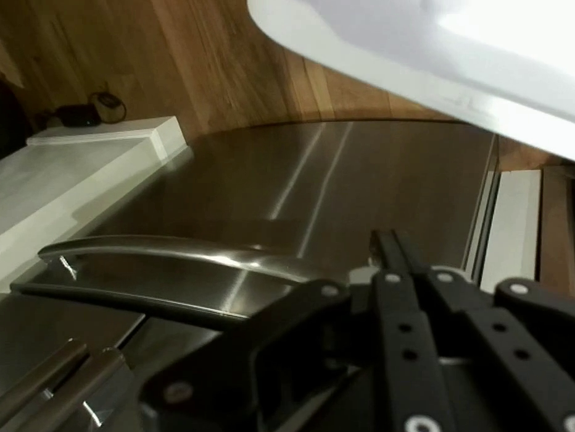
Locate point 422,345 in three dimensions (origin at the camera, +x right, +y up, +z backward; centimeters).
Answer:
(2.8, -2.6, -9.1)

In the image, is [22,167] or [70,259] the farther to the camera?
[22,167]

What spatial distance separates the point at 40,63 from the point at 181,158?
2.149ft

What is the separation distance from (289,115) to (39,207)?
2.135 ft

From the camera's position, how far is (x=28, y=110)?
1712 mm

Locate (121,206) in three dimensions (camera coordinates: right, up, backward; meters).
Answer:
(-0.402, 0.024, -1.125)

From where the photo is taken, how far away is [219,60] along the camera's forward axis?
1237mm

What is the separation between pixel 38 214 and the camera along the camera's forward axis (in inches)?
41.59

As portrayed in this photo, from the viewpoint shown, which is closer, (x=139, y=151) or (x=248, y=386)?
(x=248, y=386)

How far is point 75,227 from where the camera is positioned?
3.701 ft

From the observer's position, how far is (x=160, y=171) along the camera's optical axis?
4.157 ft

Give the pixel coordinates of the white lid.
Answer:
(471, 96)

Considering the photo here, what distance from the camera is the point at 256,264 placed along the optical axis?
0.628 metres

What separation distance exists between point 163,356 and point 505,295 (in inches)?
21.65

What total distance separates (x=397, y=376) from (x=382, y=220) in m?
0.715

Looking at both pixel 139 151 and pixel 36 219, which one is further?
pixel 139 151

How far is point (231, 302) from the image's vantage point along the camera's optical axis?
64.2 centimetres

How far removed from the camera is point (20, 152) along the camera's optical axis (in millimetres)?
1598
